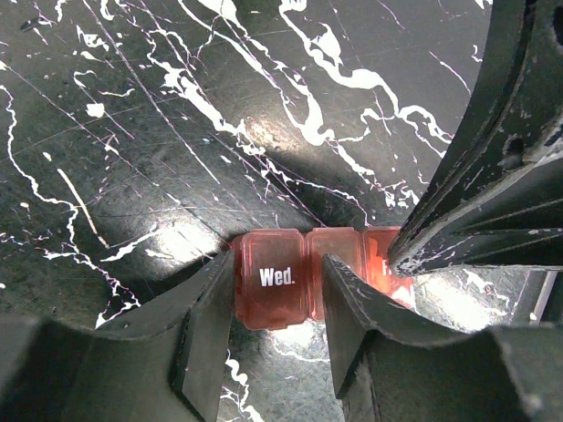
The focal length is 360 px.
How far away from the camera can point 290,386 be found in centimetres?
16.3

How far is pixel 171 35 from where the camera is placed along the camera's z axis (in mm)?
161

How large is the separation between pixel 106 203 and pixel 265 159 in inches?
2.87

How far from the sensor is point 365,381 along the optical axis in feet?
0.245

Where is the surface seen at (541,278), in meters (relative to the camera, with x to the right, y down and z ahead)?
(0.180, 0.047, 0.243)

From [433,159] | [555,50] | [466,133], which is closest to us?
[555,50]

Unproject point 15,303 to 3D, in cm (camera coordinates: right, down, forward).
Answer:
(-9.6, 3.4, 12.7)

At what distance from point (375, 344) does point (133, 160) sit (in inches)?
4.83

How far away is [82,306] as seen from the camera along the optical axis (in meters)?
0.135

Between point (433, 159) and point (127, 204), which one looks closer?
point (127, 204)

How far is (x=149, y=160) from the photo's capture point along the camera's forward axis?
5.93 inches

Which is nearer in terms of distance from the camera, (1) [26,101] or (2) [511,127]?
(2) [511,127]

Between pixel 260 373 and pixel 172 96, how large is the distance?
0.427 feet

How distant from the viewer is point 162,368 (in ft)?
0.204

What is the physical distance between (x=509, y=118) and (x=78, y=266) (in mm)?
149

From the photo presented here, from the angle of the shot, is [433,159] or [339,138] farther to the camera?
[433,159]

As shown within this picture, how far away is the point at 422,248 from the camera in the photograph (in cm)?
12.9

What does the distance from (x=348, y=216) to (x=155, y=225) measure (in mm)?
95

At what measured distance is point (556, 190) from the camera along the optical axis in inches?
4.09

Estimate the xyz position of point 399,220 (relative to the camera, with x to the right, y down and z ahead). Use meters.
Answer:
(0.066, 0.005, 0.199)

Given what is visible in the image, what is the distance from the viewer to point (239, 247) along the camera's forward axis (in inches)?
5.60

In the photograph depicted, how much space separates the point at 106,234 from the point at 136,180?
0.083 ft

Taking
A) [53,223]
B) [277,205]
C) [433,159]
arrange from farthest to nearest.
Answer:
[433,159], [277,205], [53,223]
